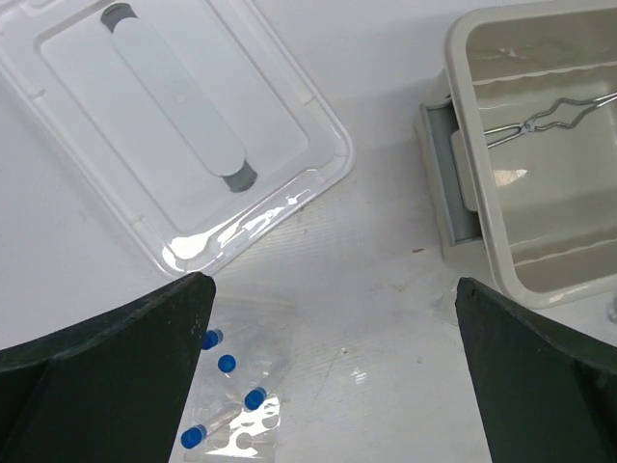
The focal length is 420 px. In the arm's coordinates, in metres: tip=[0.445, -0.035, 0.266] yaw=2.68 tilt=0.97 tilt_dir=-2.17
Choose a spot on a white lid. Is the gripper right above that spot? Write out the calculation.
White lid: pixel (166, 87)
Going straight down, the gripper lands at: (291, 273)
Gap right in the image ≈ -0.120 m
Gap up in the image ≈ 0.171 m
Image right, in the arm's axes = (cos(yaw), sin(yaw)) = (cos(2.68), sin(2.68)) = (-0.895, 0.445)
Image up, in the arm's axes = (-sin(yaw), cos(yaw)) = (-0.445, -0.895)
Move = gap right · image right + gap up · image up = -0.120 · (-0.895, 0.445) + 0.171 · (-0.445, -0.895) = (0.031, -0.206) m
New position = tip + move = (0.445, -0.035) + (0.031, -0.206) = (0.476, -0.241) m
Distance to move = √(0.031² + (-0.206)²) = 0.208 m
Lined up (within 0.02 m)? 0.208 ≥ 0.02, so no
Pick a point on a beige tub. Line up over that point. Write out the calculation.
Beige tub: pixel (608, 203)
Going straight down, the gripper lands at: (291, 273)
Gap right in the image ≈ 0.355 m
Gap up in the image ≈ 0.082 m
Image right, in the arm's axes = (cos(yaw), sin(yaw)) = (cos(2.68), sin(2.68)) = (-0.895, 0.445)
Image up, in the arm's axes = (-sin(yaw), cos(yaw)) = (-0.445, -0.895)
Move = gap right · image right + gap up · image up = 0.355 · (-0.895, 0.445) + 0.082 · (-0.445, -0.895) = (-0.354, 0.085) m
New position = tip + move = (0.445, -0.035) + (-0.354, 0.085) = (0.091, 0.050) m
Distance to move = √((-0.354)² + 0.085²) = 0.364 m
Lined up before the move (within 0.02 m)? 0.364 ≥ 0.02, so no
